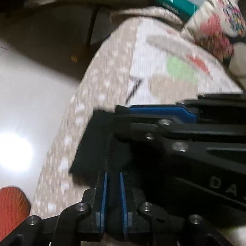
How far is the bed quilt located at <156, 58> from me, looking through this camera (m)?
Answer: 0.306
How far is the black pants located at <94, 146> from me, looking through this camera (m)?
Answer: 0.169
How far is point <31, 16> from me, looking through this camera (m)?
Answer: 0.732
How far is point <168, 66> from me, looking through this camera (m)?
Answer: 0.304
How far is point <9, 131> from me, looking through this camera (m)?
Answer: 0.433
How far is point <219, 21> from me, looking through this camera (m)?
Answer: 0.360
